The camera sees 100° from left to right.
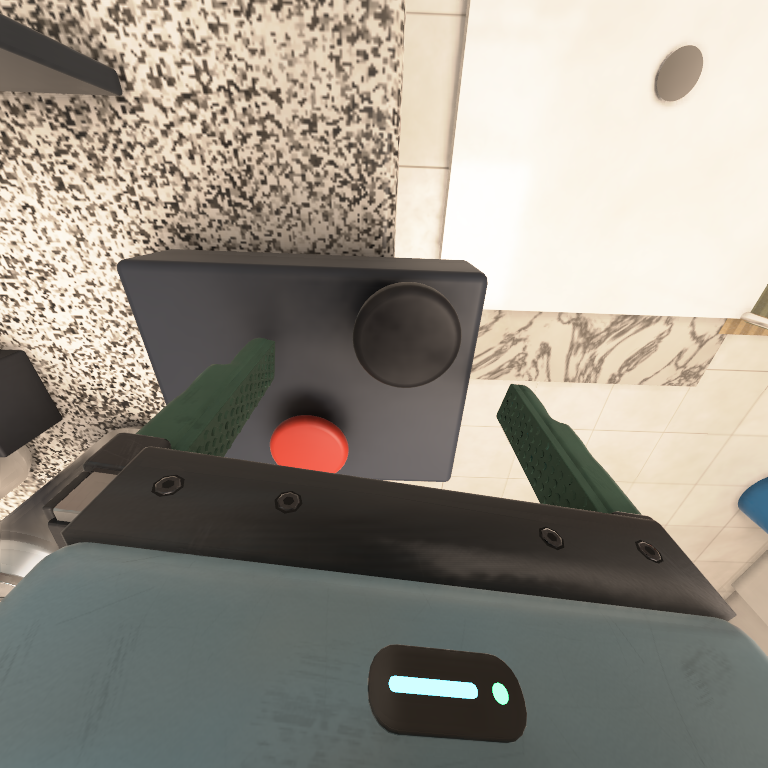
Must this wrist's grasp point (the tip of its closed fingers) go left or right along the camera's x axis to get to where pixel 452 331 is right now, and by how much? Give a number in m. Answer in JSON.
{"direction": "right", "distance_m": 0.025}

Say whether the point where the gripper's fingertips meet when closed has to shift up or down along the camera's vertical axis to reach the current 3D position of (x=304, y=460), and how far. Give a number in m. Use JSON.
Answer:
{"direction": "down", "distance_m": 0.045}

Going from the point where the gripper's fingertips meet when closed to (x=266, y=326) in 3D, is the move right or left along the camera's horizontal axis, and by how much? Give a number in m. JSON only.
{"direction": "left", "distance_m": 0.064}

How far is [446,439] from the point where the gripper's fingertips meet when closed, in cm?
6.8

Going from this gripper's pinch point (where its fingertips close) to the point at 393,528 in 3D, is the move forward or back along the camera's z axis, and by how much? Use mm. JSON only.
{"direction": "back", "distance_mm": 96}

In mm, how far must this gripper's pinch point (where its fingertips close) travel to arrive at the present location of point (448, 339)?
34

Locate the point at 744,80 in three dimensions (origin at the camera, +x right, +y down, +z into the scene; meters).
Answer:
(0.880, -0.741, 0.776)

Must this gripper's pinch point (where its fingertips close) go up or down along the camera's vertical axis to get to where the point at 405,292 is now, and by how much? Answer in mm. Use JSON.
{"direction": "up", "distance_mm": 35}

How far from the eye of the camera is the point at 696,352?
3.809 feet

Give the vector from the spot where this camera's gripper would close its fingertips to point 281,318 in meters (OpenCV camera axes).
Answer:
(-0.056, -0.032, 0.009)

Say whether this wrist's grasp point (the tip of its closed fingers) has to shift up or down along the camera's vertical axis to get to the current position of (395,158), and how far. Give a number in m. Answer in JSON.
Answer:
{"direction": "up", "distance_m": 0.118}

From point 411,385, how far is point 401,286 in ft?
0.147

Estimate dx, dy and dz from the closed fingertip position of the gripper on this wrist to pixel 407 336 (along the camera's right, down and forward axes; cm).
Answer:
(0.6, -1.9, -1.7)

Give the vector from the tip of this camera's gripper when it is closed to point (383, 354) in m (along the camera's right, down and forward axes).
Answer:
(-0.004, -0.011, -0.013)

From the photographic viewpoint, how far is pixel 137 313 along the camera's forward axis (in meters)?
0.161

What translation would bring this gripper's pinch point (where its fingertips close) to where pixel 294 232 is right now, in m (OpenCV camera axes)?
(-0.056, -0.086, 0.032)

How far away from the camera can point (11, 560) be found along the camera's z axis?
0.157m

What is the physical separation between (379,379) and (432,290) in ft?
0.149

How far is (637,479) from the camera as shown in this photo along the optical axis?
1495 millimetres

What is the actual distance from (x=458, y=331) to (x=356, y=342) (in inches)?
1.73
